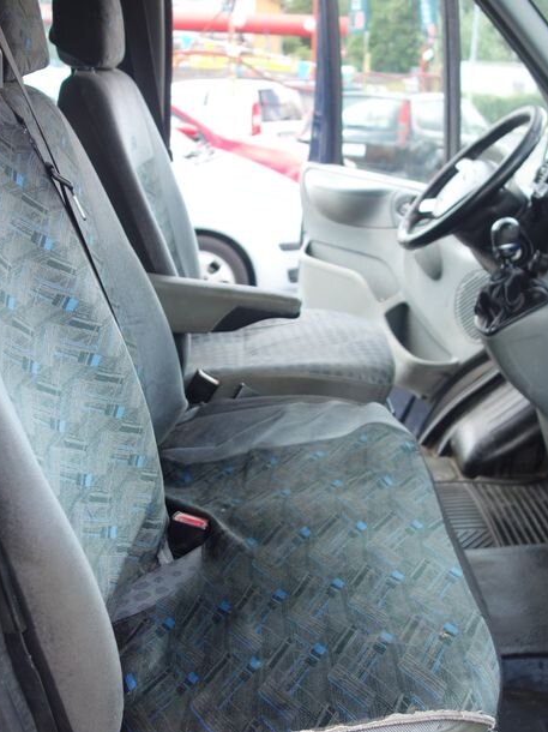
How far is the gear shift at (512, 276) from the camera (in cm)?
166.0
